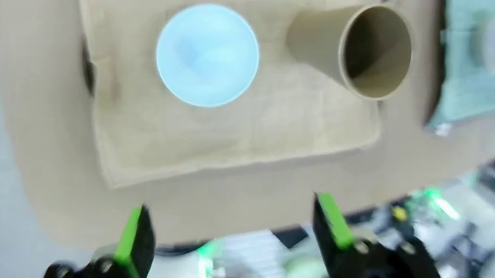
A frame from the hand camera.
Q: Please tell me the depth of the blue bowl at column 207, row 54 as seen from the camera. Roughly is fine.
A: Close to 36 cm.
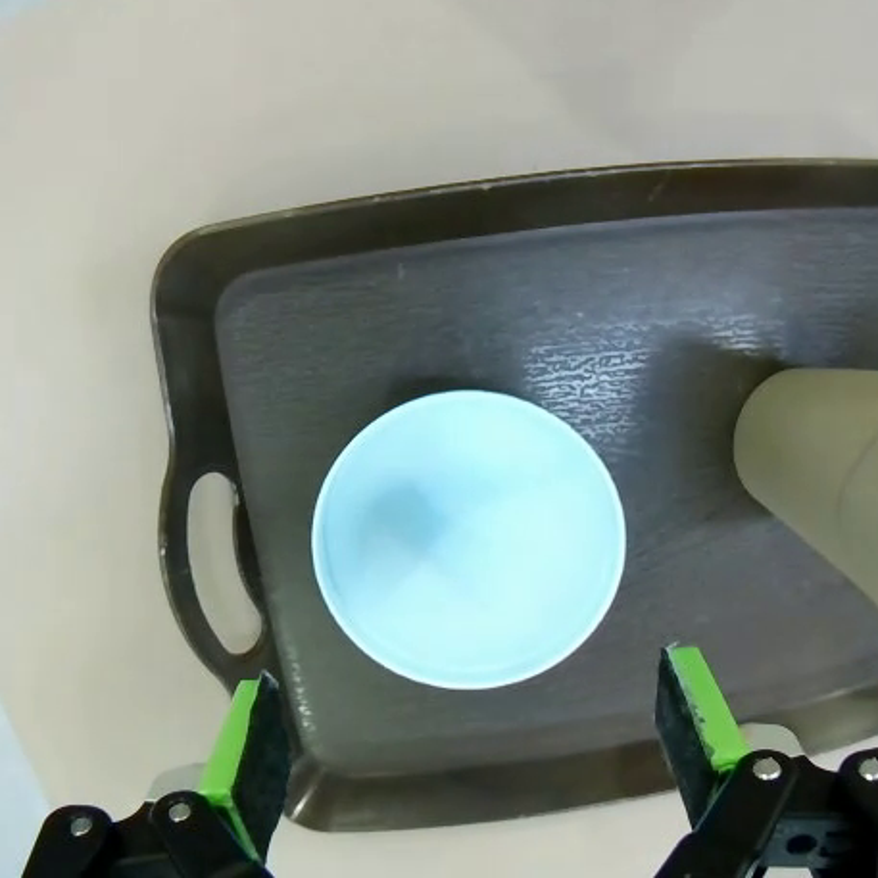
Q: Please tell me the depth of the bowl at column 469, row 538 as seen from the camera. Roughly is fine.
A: Close to 28 cm.
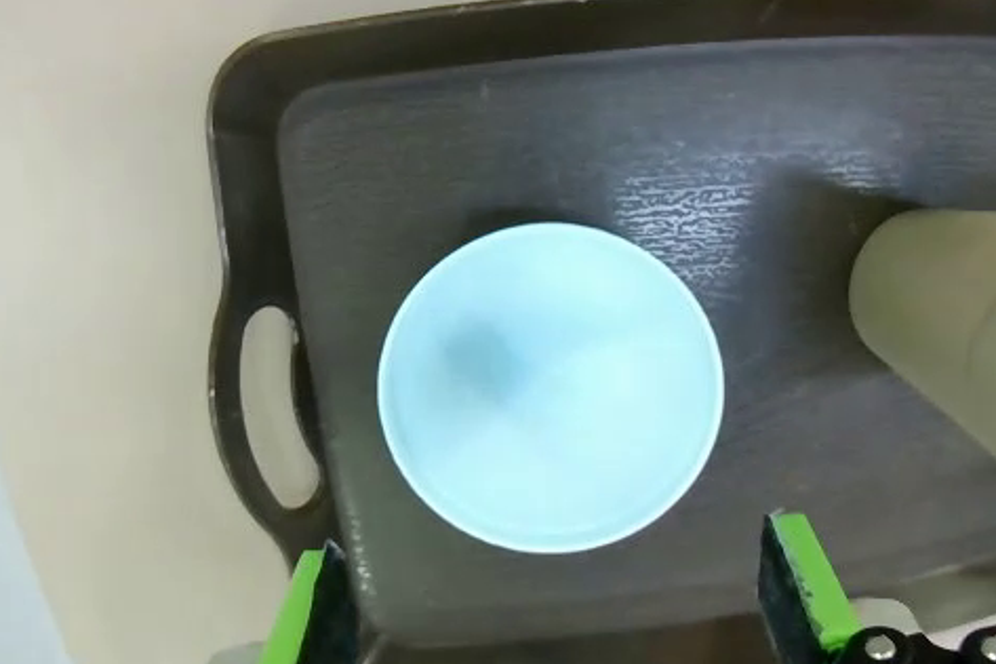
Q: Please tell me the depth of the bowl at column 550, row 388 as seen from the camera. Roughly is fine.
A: Close to 28 cm.
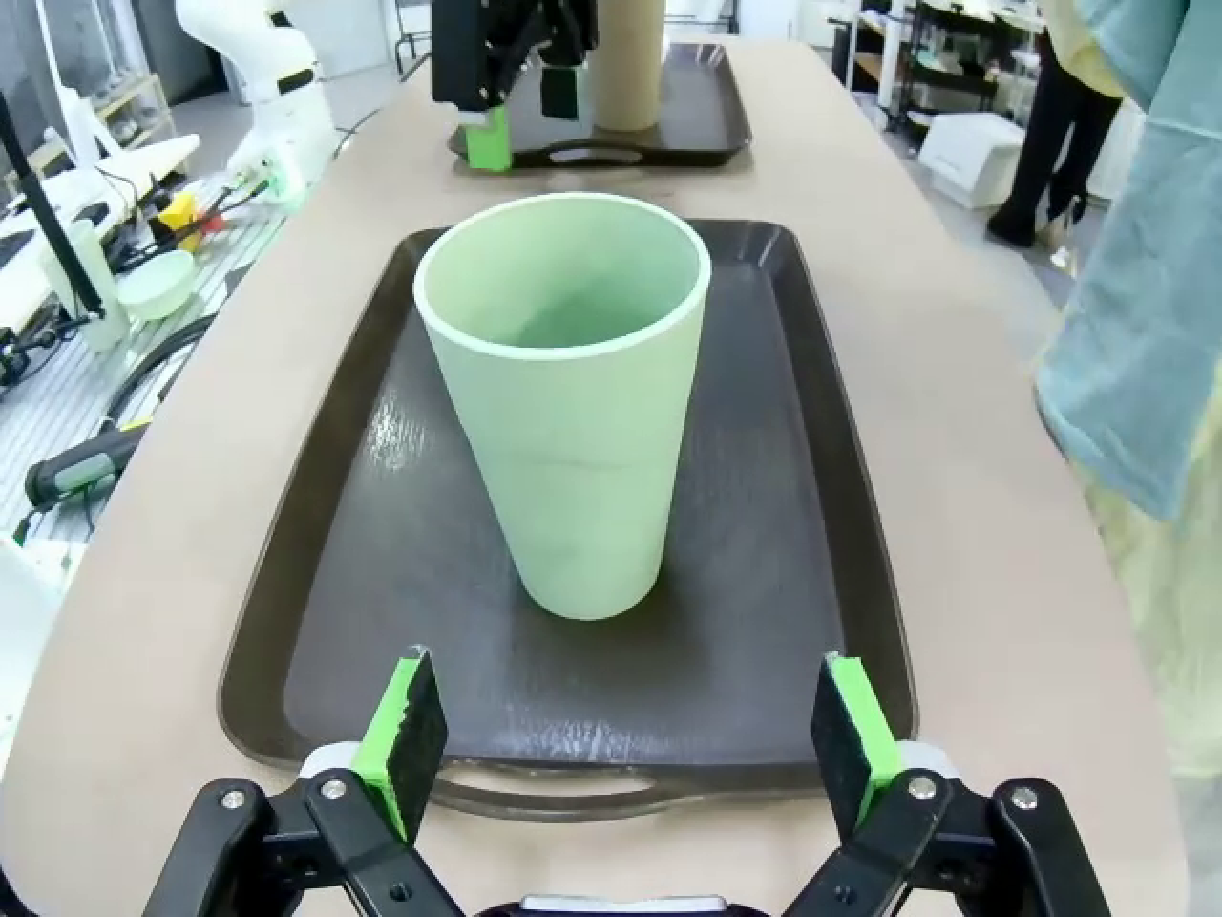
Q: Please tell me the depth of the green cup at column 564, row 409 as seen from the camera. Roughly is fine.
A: Close to 18 cm.
